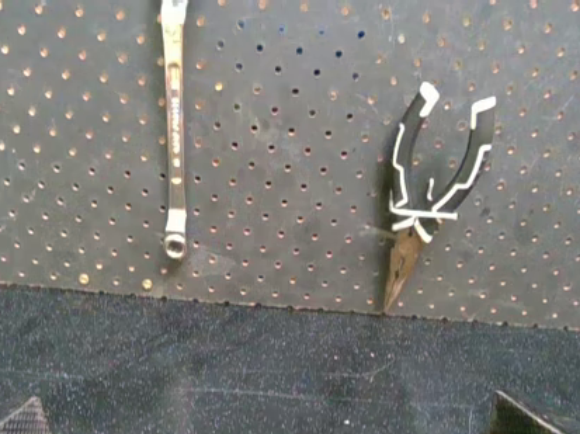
### the move, not forward, that aims the claw at the wrench at (177,141)? Report lengths in cm. Leave out the unit. Use signs: + is left and down.
(+7, +0)

### Relative to the TCP, is the pegboard at (0,141) off to the right?
No

### How far is the wrench at (177,141) from where the picture was taken? Report lengths in cm. Leave out the unit.
31

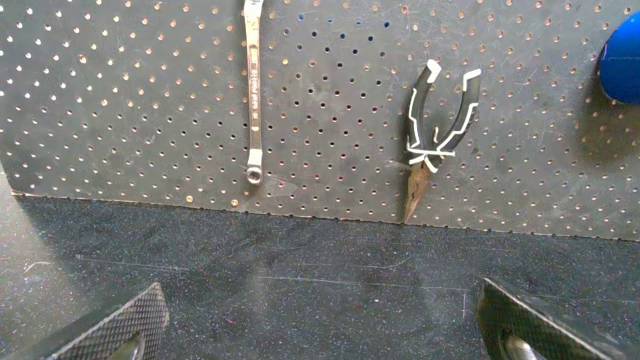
### the move, not forward, that aims the claw at the blue tape roll at (622,60)? Report lengths in cm. Leave out the unit. Use signs: + is left and down.
(-26, -4)

### How far is the blue tape roll at (622,60) from where the picture was taken? Report lengths in cm. Leave out the unit.
29

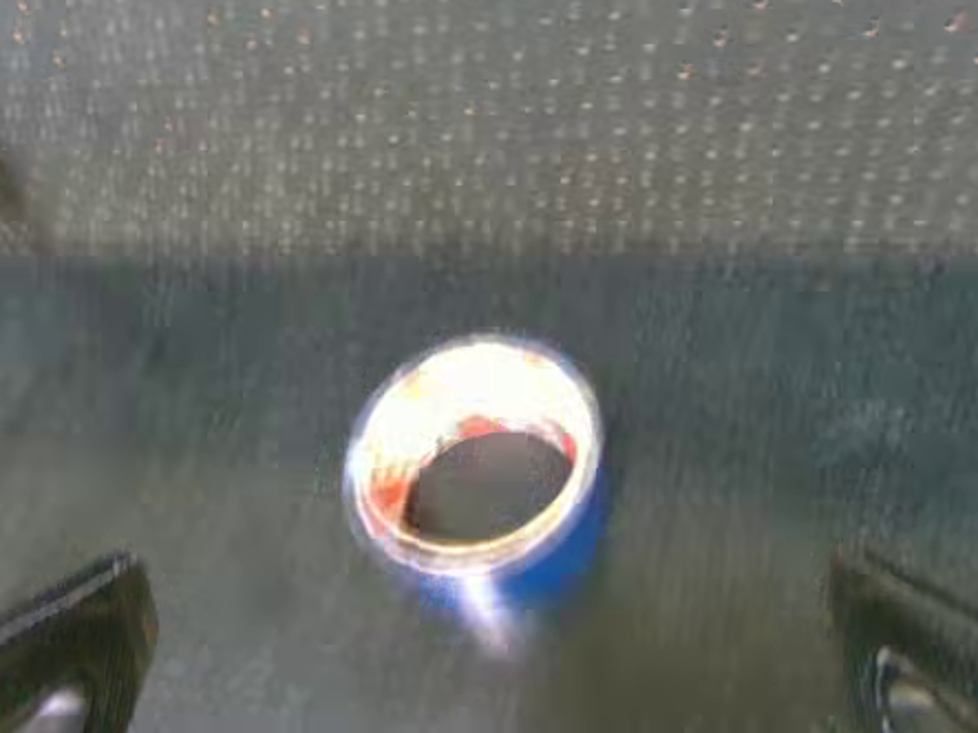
### How far is the tape at (480,480) from where the picture was taken? Report lengths in cm. Leave out the unit.
30

